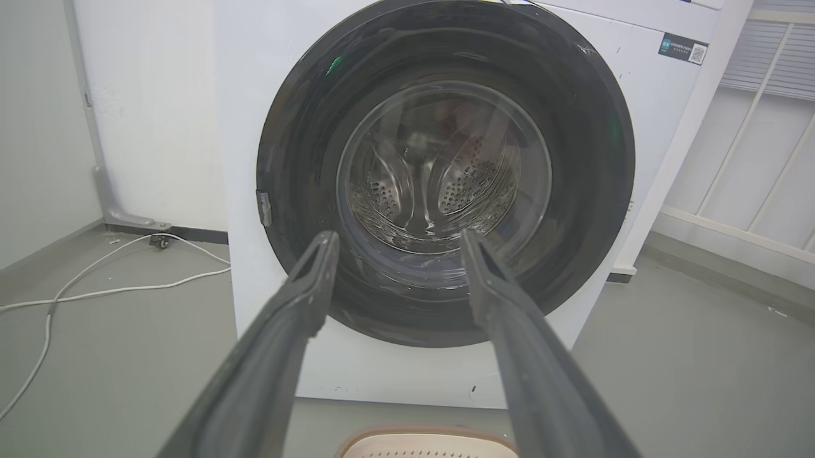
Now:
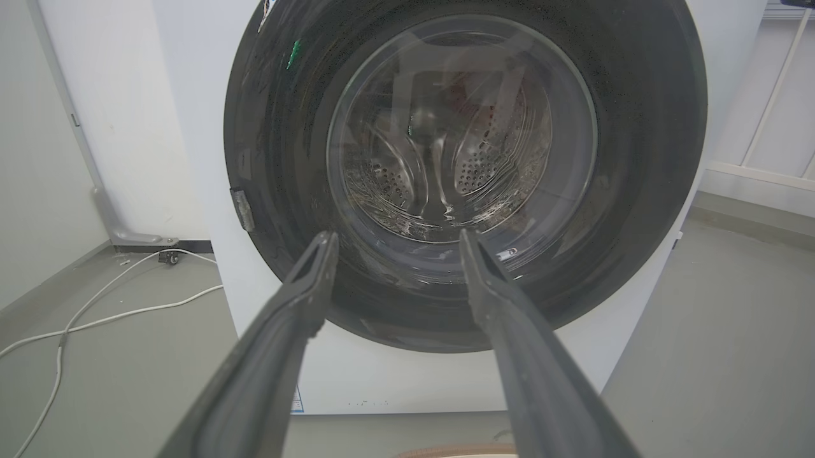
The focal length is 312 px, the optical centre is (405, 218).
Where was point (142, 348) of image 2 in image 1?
[129, 324]
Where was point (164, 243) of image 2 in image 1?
[156, 227]
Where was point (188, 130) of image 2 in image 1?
[226, 138]
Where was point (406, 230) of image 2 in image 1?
[390, 240]
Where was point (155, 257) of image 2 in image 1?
[147, 239]
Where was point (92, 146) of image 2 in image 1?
[101, 127]
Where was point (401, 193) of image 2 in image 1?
[389, 206]
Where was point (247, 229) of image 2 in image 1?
[265, 224]
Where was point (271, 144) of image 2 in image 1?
[295, 158]
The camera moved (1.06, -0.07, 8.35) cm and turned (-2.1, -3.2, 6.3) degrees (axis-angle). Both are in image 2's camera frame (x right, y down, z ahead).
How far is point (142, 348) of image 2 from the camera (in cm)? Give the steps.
Match in image 1: (129, 324)
Lens distortion: too large to triangulate
Estimated depth: about 71.5 cm
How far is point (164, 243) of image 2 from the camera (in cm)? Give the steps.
Match in image 1: (156, 227)
Lens distortion: small
With the camera's turn undone = (156, 227) rotated by (2.1, 3.2, -6.3) degrees = (185, 241)
Parallax in x = 185 - 164 = 21 px
Pixels from centre = 185 - 405 = -220 px
Depth = (focal length * move right - pixels from centre * move ahead) / parallax = (312 * 1.06 - (-220) * 8.35) / 21 = (330.72 - (-1837)) / 21 = 2167.72 / 21 = 103.2 cm
